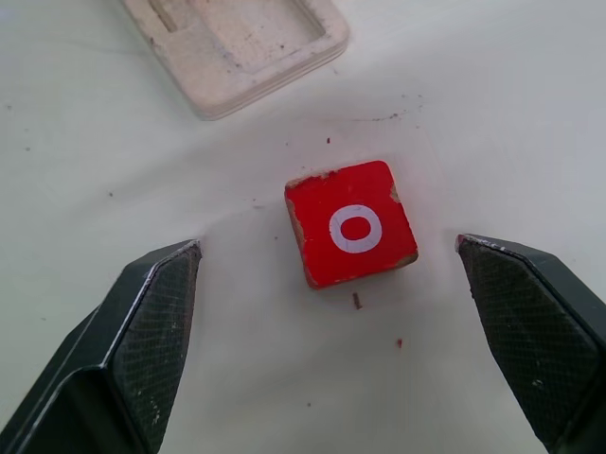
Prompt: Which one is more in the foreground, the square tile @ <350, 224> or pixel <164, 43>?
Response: That's the square tile @ <350, 224>.

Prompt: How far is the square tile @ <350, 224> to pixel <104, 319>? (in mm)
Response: About 60 mm, straight-line.

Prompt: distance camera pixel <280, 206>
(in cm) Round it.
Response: I'd say 11 cm.

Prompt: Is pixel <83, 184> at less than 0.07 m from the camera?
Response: no

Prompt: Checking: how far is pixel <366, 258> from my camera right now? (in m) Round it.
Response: 0.10 m from the camera.

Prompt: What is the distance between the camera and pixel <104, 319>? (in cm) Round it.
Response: Maybe 6 cm.

